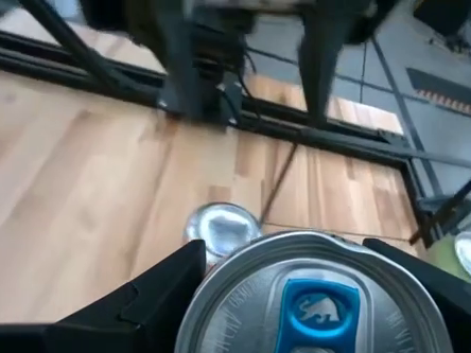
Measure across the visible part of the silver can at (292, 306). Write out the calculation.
Real size: about 5.0 cm
Opposite edges: (190, 306), (435, 306)
Size in the image = 435 - 190 = 245 px
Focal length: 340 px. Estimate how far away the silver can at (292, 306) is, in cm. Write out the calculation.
Depth = focal length * real size / size in the image = 340 * 5.0 / 245 = 6.9 cm
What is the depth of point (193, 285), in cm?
8.7
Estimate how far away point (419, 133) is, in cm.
245.4
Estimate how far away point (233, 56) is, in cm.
47.2
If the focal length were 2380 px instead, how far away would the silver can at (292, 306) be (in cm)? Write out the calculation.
Depth = focal length * real size / size in the image = 2380 * 5.0 / 245 = 48.6 cm
